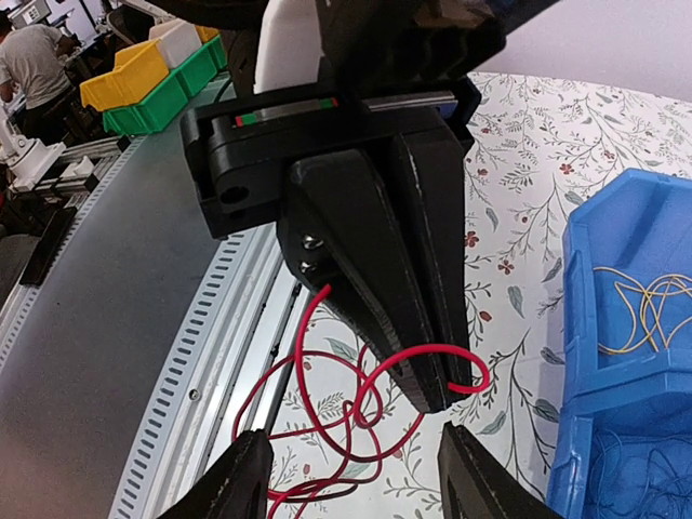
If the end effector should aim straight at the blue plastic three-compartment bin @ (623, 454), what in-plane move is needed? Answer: right 0.205 metres, down 0.129 metres
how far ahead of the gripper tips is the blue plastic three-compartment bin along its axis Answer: 0.049 metres
